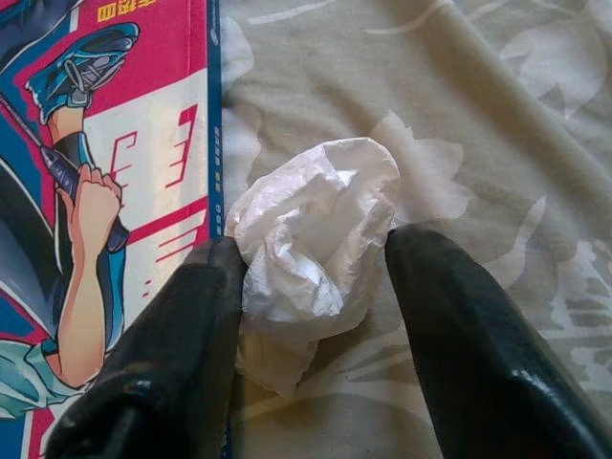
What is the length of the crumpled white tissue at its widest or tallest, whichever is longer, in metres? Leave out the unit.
0.074

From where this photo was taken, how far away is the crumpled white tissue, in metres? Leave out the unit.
0.102

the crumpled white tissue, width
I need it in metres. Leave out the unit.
0.042

